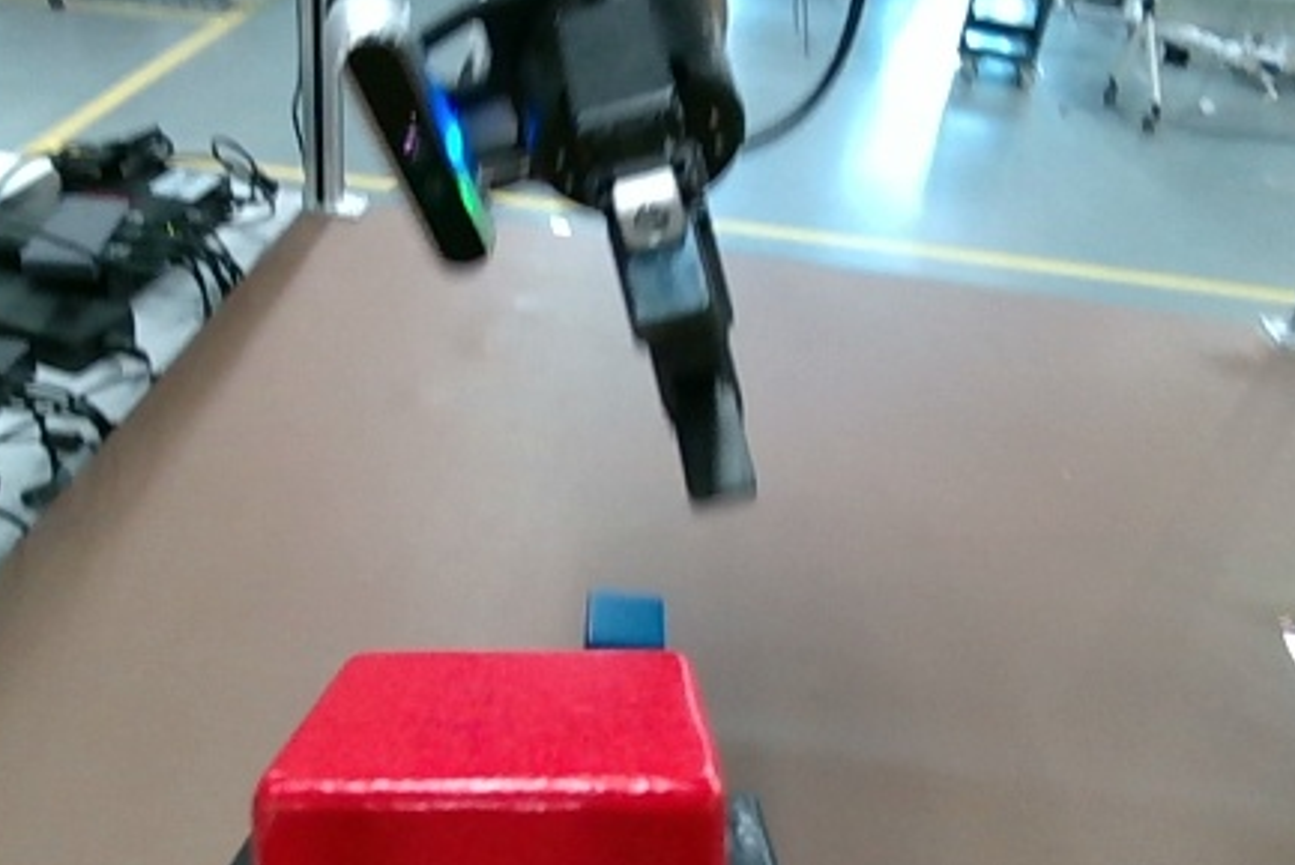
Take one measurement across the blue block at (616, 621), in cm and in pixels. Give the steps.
Physical size ≈ 5.2 cm
Endpoints: (587, 621), (665, 621)
Size in pixels = 665 - 587 = 78 px
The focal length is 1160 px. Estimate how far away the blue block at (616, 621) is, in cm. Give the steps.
Distance = focal length * physical size / size in pixels = 1160 * 5.2 / 78 = 77.3 cm
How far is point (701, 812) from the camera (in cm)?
12.0
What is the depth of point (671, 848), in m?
0.119
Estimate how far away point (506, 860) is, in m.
0.118
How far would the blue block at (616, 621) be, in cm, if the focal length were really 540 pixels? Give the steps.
Distance = focal length * physical size / size in pixels = 540 * 5.2 / 78 = 36.0 cm
